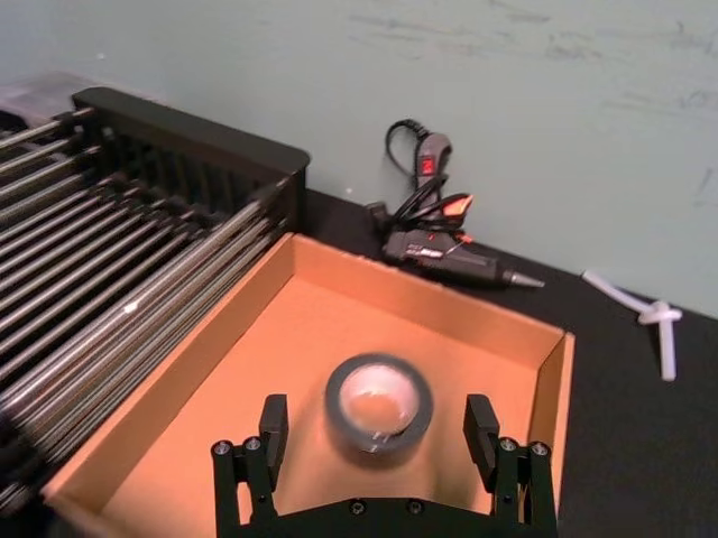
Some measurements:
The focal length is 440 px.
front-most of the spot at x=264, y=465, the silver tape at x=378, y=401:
the spot at x=264, y=465
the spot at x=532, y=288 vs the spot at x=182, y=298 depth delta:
11.6 centimetres
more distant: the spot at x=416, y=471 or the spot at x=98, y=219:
the spot at x=98, y=219
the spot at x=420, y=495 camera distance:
23.0 centimetres
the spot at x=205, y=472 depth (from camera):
22.9 centimetres
